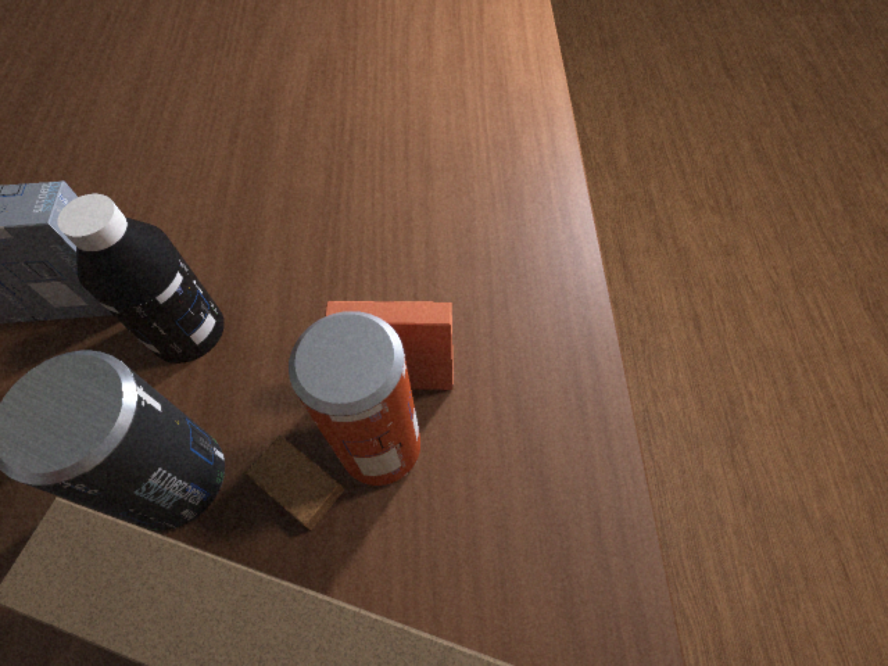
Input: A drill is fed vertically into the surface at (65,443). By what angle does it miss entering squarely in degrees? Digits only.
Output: 0
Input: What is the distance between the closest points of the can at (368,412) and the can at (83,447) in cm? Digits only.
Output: 7.4
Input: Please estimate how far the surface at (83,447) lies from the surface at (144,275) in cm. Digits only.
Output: 11.6
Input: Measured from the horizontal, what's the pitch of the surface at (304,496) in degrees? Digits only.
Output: 0
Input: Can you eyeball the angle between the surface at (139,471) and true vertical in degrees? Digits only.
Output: 0
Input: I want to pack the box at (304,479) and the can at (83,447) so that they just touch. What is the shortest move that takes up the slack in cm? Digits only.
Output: 1.8
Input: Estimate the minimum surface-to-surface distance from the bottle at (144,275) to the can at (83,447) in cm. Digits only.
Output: 5.1
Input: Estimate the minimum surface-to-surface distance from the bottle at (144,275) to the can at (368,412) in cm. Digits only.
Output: 12.1
